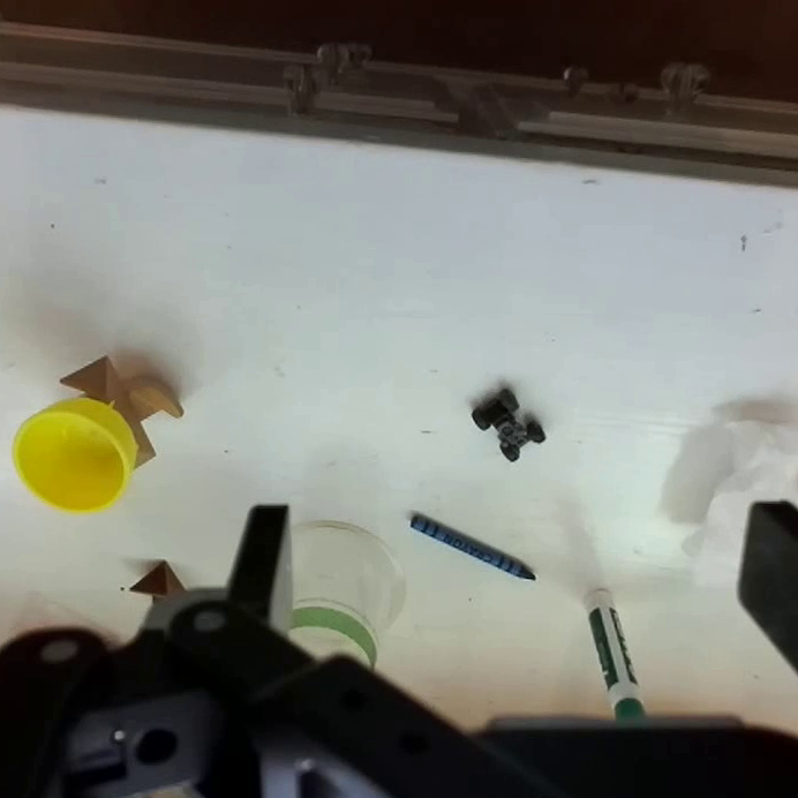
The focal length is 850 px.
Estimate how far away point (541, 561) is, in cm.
51.8
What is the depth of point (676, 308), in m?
0.444
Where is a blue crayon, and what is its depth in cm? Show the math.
Location: (421, 522)
Edge pixels: (411, 518), (534, 576)
Span in the image = sqrt((534 - 411)**2 + (576 - 518)**2) = 136 px
Physical span ~ 8.5 cm
Depth = focal length * physical span / span in the image = 850 * 8.5 / 136 = 53.1 cm
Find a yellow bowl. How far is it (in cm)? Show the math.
Location: (73, 442)
Edge pixels: (21, 426), (127, 479)
Span in the image = sqrt((127 - 21)**2 + (479 - 426)**2) = 119 px
Physical span ~ 5.8 cm
Depth = focal length * physical span / span in the image = 850 * 5.8 / 119 = 41.4 cm
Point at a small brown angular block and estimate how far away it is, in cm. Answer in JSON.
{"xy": [159, 574], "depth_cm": 53.6}
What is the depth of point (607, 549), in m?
0.511
